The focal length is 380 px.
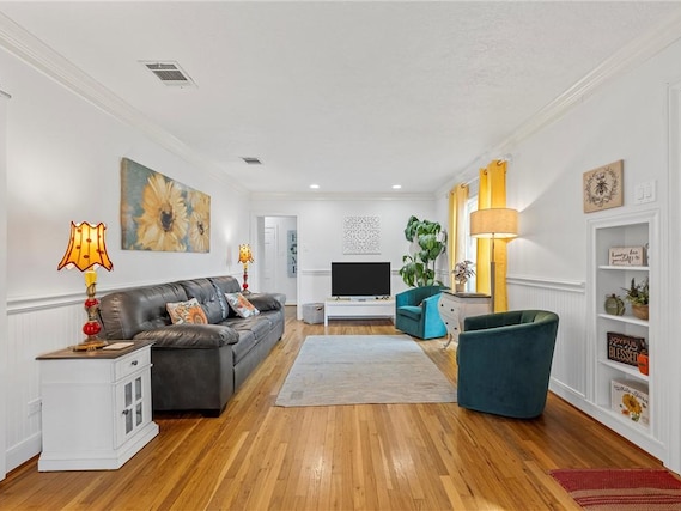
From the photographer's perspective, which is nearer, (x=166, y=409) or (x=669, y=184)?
(x=669, y=184)

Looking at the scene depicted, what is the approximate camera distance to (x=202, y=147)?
4.53 meters

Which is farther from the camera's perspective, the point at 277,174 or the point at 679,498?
the point at 277,174

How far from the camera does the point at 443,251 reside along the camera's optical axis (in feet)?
22.6

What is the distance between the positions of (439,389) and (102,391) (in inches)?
103

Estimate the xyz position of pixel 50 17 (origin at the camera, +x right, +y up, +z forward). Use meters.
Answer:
(-1.58, 1.30, 2.13)

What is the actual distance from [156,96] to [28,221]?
1.35 metres

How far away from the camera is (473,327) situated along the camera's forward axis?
3.36 metres

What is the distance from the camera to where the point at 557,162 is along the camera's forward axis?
3.20 meters

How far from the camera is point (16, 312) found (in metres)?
2.30

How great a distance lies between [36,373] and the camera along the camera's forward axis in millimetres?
2449

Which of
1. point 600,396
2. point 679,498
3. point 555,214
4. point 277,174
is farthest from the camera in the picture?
point 277,174

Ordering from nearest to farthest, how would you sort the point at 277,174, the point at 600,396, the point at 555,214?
1. the point at 600,396
2. the point at 555,214
3. the point at 277,174

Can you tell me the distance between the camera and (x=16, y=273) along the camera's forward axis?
232 centimetres

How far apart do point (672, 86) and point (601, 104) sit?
60 centimetres

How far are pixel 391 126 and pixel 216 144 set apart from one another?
204cm

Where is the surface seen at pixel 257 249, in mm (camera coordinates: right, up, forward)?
(-1680, 123, 7851)

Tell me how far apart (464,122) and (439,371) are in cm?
254

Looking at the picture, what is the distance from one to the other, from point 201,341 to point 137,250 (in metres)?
1.30

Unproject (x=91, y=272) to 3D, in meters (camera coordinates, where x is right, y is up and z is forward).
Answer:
(-1.57, -0.11, 2.46)

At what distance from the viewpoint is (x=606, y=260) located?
2.70 metres

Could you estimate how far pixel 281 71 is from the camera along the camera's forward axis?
8.70 ft

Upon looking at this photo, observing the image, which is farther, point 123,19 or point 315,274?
point 315,274
